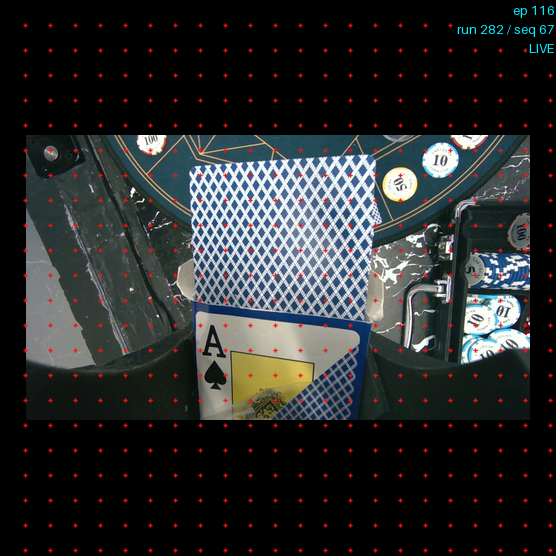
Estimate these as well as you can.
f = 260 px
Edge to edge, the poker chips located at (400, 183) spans 4 cm.
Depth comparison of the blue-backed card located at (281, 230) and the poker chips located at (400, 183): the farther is the poker chips.
